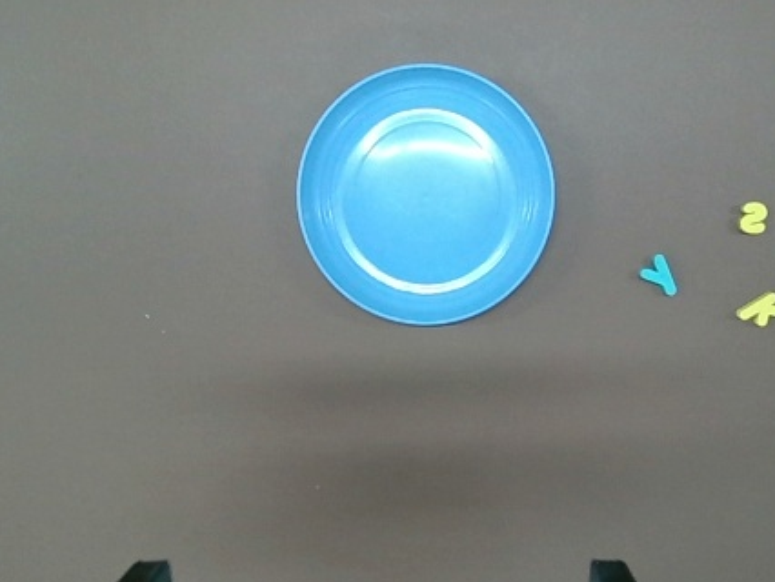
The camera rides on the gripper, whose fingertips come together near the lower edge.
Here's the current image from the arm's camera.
Question: State the lateral offset of the blue plate near <426, 193> with respect to the gripper tips. Tell me briefly.
Answer: About 0.009 meters to the right, I think.

Question: Along the line the hand is pointing, how far ahead of the fingertips does the blue plate near <426, 193> lie? Tell me briefly.
Answer: 0.403 meters ahead.

Question: Tell me whether the blue plate near <426, 193> is above or below the gripper axis in the wrist view, and how far. Tell me briefly.
Answer: Roughly 0.119 meters up.

